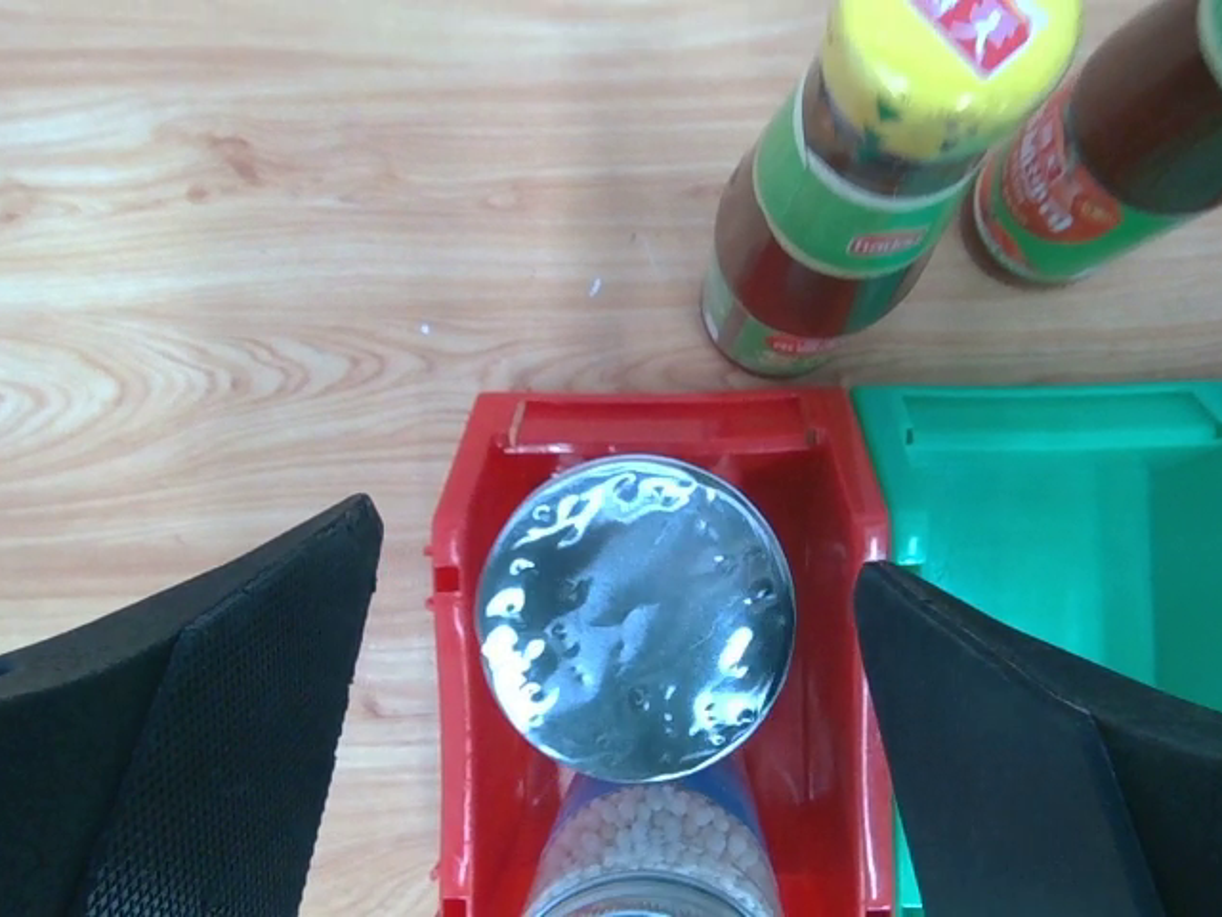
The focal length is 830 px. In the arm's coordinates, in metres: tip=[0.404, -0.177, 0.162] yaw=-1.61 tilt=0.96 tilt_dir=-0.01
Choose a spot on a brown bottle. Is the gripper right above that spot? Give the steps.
Brown bottle: at (1221, 81)
Where the gripper would land: (616, 569)
Error right in the image ≈ 0.122 m
Error up in the image ≈ 0.102 m
Image right, in the arm's axes = (cos(yaw), sin(yaw)) = (cos(-1.61), sin(-1.61)) = (-0.039, -0.999)
Image up, in the arm's axes = (-sin(yaw), cos(yaw)) = (0.999, -0.039)
Move = error right · image right + error up · image up = 0.122 · (-0.039, -0.999) + 0.102 · (0.999, -0.039) = (0.097, -0.126) m
Target = tip + move = (0.404, -0.177) + (0.097, -0.126) = (0.501, -0.303) m
Length of the move = √(0.097² + (-0.126)²) = 0.159 m
Lined up (within 0.02 m)? 0.159 ≥ 0.02, so no
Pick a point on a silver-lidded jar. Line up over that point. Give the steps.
Silver-lidded jar: at (636, 597)
Where the gripper would land: (616, 569)
Error right in the image ≈ 0.004 m
Error up in the image ≈ -0.004 m
Image right, in the arm's axes = (cos(yaw), sin(yaw)) = (cos(-1.61), sin(-1.61)) = (-0.039, -0.999)
Image up, in the arm's axes = (-sin(yaw), cos(yaw)) = (0.999, -0.039)
Move = error right · image right + error up · image up = 0.004 · (-0.039, -0.999) + (-0.004) · (0.999, -0.039) = (-0.004, -0.004) m
Target = tip + move = (0.404, -0.177) + (-0.004, -0.004) = (0.400, -0.181) m
Length of the move = √((-0.004)² + (-0.004)²) = 0.006 m
Lined up already (within 0.02 m)? 0.006 < 0.02, so yes
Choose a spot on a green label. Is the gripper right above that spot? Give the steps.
Green label: at (856, 234)
Where the gripper would land: (616, 569)
Error right in the image ≈ 0.044 m
Error up in the image ≈ 0.063 m
Image right, in the arm's axes = (cos(yaw), sin(yaw)) = (cos(-1.61), sin(-1.61)) = (-0.039, -0.999)
Image up, in the arm's axes = (-sin(yaw), cos(yaw)) = (0.999, -0.039)
Move = error right · image right + error up · image up = 0.044 · (-0.039, -0.999) + 0.063 · (0.999, -0.039) = (0.061, -0.046) m
Target = tip + move = (0.404, -0.177) + (0.061, -0.046) = (0.465, -0.223) m
Length of the move = √(0.061² + (-0.046)²) = 0.076 m
Lined up (within 0.02 m)? 0.076 ≥ 0.02, so no
